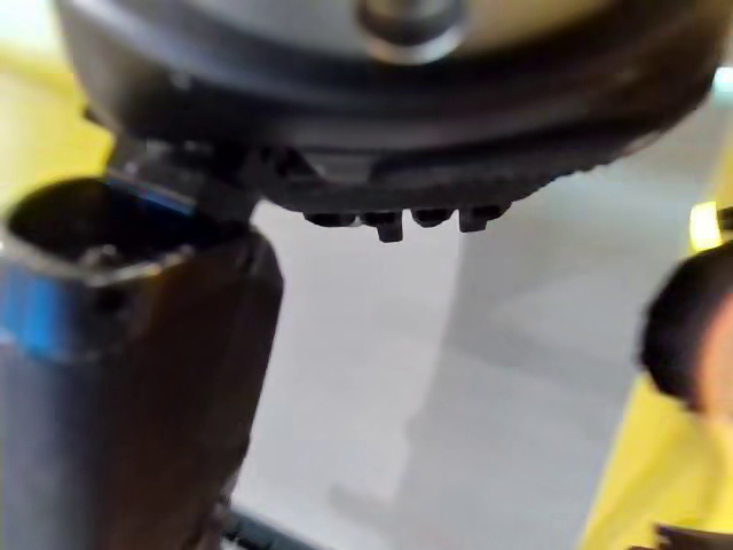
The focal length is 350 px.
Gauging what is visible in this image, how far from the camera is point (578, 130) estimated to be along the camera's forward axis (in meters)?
0.051

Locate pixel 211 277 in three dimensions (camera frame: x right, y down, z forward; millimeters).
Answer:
(-24, -1, 52)

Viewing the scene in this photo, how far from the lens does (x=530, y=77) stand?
0.045 metres

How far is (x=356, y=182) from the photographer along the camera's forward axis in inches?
2.54

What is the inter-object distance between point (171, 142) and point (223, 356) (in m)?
0.034

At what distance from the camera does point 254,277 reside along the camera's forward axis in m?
0.061

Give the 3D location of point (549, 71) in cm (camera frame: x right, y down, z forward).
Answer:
(2.2, -2.7, 4.4)

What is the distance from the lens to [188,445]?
2.21 inches

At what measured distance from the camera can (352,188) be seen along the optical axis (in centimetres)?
6.9

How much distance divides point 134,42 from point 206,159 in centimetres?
1.6

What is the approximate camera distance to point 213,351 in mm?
56

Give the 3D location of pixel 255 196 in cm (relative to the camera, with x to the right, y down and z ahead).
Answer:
(-2.1, -1.6, 6.2)

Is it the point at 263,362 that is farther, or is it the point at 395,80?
the point at 263,362

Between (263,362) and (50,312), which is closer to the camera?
(50,312)

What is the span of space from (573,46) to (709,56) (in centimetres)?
2.2

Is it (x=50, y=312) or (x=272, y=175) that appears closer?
(x=50, y=312)

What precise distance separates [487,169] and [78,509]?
7.6cm

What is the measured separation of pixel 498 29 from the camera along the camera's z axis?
42 mm

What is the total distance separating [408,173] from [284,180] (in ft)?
0.072

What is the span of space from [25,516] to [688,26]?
10.4 cm

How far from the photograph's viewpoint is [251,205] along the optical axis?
0.062m
